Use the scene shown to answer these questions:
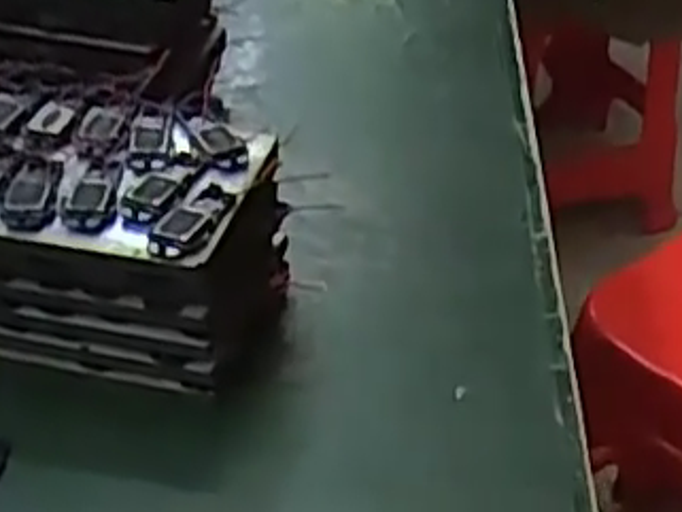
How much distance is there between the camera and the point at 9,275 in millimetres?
376

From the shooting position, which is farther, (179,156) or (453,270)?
(453,270)

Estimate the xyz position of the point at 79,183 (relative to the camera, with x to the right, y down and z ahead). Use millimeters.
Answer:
(-82, -22, 382)

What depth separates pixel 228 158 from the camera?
394 mm

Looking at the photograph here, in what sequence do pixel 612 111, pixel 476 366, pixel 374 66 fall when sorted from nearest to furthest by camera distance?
1. pixel 476 366
2. pixel 374 66
3. pixel 612 111

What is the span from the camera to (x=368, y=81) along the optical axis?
0.612 meters

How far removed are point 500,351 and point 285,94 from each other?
9.28 inches

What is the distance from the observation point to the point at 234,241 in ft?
1.240

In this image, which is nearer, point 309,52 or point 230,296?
point 230,296

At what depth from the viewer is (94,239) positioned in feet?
1.185

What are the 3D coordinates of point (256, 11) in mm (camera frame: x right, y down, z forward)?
(-44, -127, 633)

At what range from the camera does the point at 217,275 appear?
0.365 metres

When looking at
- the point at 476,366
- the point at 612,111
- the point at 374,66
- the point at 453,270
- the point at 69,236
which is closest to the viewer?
the point at 69,236

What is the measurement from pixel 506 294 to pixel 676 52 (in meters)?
1.266

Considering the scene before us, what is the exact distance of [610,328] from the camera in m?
0.909

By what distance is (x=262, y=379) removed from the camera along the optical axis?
1.298ft

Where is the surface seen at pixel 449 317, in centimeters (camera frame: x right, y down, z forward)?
(3.9, 2.2, 42.4)

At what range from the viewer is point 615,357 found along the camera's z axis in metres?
0.898

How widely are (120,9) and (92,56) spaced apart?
0.081 feet

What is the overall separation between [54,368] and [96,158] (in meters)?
0.071

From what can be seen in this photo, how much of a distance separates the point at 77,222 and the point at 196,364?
0.057m

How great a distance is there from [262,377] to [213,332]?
0.101 feet

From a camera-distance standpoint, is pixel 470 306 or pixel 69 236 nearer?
pixel 69 236
